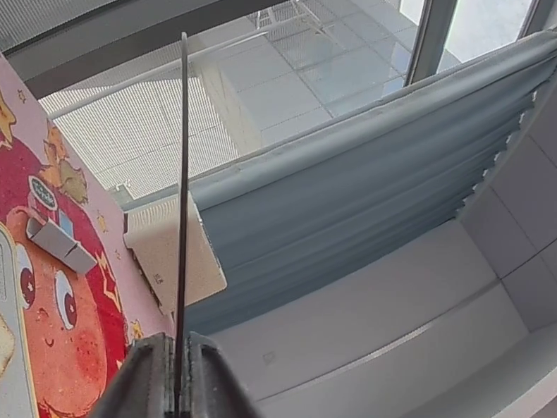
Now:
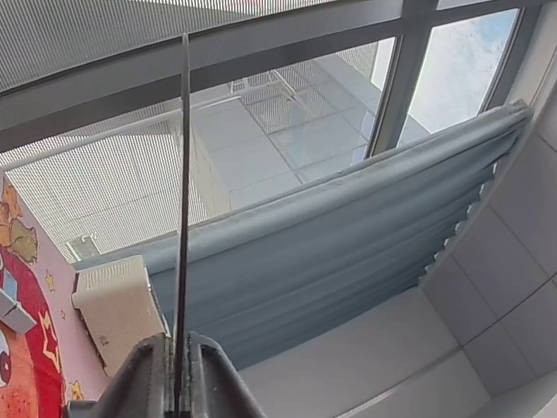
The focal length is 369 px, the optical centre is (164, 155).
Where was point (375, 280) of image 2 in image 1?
[410, 215]
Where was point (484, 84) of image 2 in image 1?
[518, 11]
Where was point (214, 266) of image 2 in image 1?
[254, 206]
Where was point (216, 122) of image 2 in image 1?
[242, 60]
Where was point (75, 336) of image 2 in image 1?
[131, 276]
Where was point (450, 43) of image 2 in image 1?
out of view
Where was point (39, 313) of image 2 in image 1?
[97, 253]
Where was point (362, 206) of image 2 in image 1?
[397, 137]
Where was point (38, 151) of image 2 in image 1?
[63, 103]
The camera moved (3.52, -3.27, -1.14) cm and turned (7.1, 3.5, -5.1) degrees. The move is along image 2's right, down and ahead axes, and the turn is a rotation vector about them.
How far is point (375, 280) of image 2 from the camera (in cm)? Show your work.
In image 1: (410, 215)
Lens distortion: too large to triangulate
Estimated depth ~ 210.0 cm
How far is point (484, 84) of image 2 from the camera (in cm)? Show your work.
In image 1: (518, 11)
Lens distortion: too large to triangulate
Estimated depth ~ 143.4 cm
